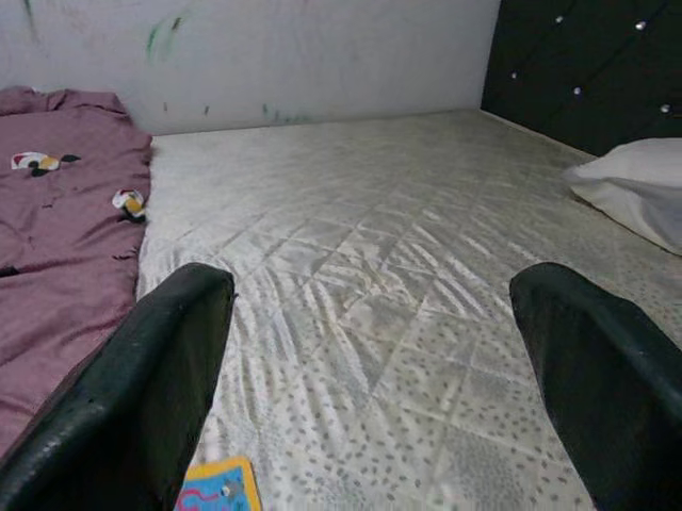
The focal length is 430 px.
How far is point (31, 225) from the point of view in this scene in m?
0.783

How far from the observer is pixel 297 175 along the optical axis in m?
1.076

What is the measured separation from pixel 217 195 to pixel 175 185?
11.8 centimetres

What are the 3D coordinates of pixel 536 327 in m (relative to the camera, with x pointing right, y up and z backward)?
(0.042, -0.016, -0.093)

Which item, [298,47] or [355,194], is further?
[298,47]

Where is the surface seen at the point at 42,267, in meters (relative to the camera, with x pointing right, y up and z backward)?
(-0.470, -0.026, -0.679)

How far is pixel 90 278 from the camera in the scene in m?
0.647

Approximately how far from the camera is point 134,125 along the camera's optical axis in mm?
1272

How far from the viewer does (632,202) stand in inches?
34.36

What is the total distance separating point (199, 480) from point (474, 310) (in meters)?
0.434

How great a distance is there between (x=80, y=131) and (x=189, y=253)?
0.581 meters

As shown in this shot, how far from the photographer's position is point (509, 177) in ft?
3.623

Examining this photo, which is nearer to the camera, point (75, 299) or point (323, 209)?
point (75, 299)

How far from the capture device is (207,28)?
1.222 metres

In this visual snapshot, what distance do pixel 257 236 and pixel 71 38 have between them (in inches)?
32.02

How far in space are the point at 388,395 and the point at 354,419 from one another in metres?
0.054

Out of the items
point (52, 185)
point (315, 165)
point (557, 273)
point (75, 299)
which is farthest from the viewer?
point (315, 165)

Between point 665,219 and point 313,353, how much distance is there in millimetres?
723

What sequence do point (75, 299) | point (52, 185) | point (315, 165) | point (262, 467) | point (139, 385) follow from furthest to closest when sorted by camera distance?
point (315, 165) → point (52, 185) → point (75, 299) → point (262, 467) → point (139, 385)

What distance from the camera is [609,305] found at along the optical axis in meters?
0.076

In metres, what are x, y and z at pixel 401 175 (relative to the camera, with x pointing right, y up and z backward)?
(0.150, 0.192, -1.095)

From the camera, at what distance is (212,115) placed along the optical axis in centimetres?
134.1

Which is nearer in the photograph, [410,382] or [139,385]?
[139,385]
